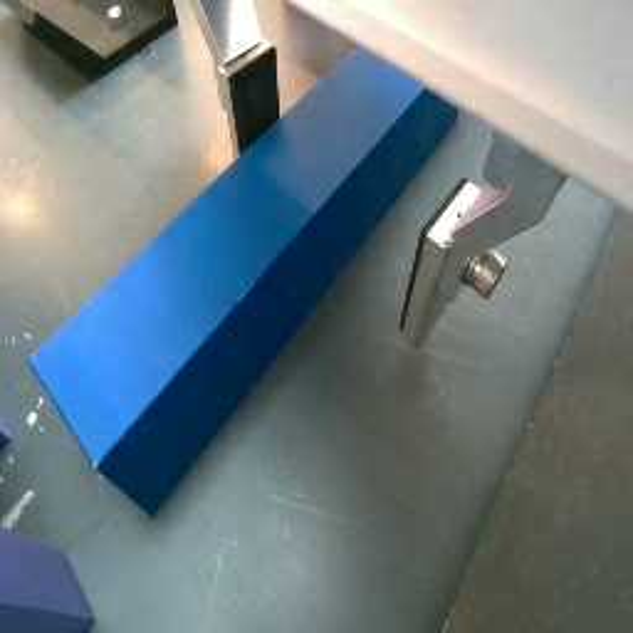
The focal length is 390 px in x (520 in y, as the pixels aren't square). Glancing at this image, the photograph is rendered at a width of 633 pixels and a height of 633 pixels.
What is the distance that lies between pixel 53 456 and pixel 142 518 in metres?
0.039

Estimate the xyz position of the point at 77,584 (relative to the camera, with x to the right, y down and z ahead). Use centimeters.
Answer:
(-6.9, 6.0, 11.4)

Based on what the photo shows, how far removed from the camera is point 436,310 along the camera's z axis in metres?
0.126

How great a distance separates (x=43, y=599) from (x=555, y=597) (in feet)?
0.406

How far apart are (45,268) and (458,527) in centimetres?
18.6

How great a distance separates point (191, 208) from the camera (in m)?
0.132

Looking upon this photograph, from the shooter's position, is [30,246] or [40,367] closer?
[40,367]

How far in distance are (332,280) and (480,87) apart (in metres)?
0.096

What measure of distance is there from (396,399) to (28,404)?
137 mm

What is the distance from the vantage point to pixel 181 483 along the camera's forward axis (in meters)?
0.128

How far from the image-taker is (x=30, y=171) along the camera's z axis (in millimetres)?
203

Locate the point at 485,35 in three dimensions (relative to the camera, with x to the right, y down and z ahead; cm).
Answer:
(2.9, -3.5, 6.3)

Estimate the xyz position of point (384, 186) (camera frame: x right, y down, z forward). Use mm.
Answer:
(32, -41, 162)

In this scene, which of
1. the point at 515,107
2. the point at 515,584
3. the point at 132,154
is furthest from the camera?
the point at 132,154

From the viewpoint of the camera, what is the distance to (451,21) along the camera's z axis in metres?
0.066

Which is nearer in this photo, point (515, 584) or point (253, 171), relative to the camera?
point (515, 584)

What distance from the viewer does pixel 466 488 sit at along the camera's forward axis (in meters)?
0.123

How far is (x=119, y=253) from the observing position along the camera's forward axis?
17.4 cm

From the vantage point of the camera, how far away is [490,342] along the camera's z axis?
14.5 centimetres

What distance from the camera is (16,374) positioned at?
14.9 cm

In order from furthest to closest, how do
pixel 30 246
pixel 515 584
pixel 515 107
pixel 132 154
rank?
pixel 132 154, pixel 30 246, pixel 515 584, pixel 515 107

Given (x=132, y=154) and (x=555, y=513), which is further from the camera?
(x=132, y=154)

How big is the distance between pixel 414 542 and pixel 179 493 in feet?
0.249
